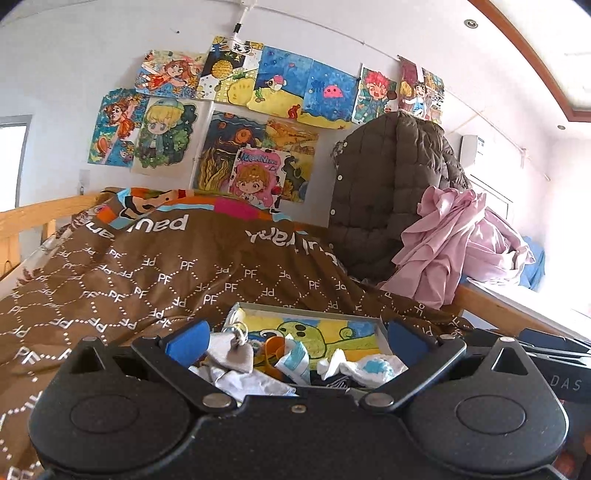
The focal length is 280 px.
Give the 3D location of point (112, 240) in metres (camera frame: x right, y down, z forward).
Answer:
(-0.506, -0.040, 0.627)

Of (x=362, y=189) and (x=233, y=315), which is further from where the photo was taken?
(x=362, y=189)

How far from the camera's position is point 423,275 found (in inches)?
26.88

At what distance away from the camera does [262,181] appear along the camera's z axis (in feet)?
4.055

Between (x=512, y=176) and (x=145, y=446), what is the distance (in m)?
2.589

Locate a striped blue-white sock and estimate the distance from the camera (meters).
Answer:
(297,360), 0.445 meters

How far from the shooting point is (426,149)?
0.861 m

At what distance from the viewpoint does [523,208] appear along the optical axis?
6.179 ft

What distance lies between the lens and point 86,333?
32.5cm

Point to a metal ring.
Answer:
(244, 333)

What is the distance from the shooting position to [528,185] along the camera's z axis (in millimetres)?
1842

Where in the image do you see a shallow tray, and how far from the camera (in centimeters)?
(307, 309), 68.6 centimeters

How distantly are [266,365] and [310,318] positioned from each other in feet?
0.742

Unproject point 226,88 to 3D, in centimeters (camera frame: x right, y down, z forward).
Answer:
(-33.6, -76.8, 107.4)

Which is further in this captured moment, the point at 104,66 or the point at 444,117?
the point at 444,117

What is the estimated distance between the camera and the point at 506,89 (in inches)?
59.73

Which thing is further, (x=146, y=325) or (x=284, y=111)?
(x=284, y=111)

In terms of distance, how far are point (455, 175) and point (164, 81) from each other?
4.412 ft

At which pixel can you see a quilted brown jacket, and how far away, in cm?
(392, 192), 92.2 cm

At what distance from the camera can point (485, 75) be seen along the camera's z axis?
4.687 ft

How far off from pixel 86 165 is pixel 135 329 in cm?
103.6
